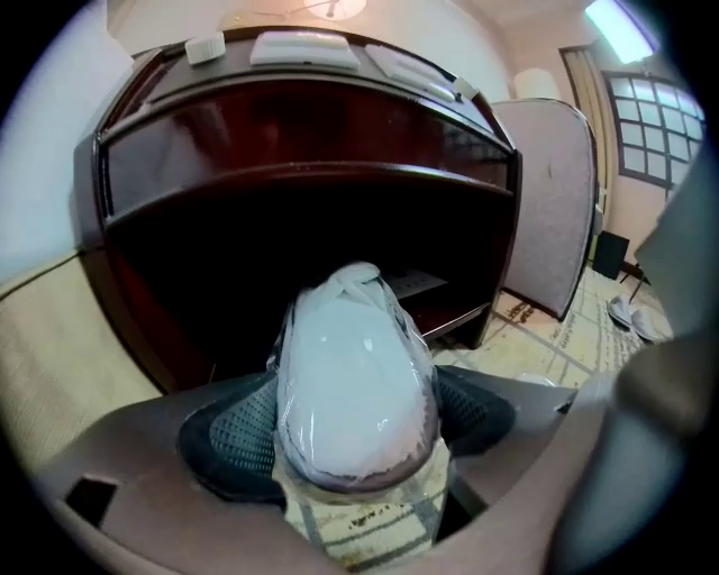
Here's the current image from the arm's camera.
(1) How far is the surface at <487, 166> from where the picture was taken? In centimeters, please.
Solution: 15 centimetres
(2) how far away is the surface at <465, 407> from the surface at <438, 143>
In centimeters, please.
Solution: 19 centimetres
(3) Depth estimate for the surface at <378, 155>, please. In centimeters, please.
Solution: 10 centimetres
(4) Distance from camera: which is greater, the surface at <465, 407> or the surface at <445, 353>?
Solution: The surface at <445, 353>
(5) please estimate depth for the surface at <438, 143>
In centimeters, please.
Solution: 12 centimetres
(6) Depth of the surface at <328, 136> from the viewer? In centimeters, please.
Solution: 9 centimetres
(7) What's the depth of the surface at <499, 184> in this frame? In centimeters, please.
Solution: 16 centimetres
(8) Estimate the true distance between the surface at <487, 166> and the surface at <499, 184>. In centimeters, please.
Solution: 4 centimetres
